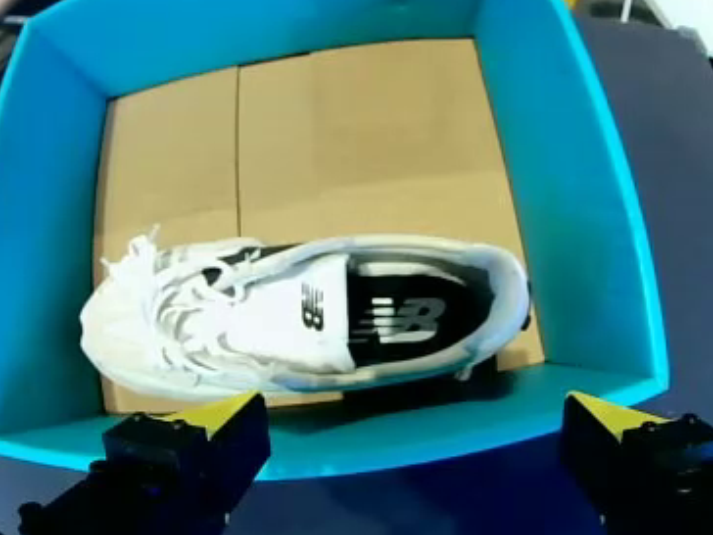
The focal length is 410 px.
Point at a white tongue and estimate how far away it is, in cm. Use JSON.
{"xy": [290, 320], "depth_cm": 18.0}
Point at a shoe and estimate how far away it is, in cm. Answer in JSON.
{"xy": [341, 314], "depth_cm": 17.6}
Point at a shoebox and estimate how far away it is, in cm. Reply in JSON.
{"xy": [345, 40], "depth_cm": 31.6}
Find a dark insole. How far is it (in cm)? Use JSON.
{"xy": [402, 316], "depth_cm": 24.4}
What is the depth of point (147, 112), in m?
0.298
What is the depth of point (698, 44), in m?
0.388
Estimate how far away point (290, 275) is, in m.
0.188
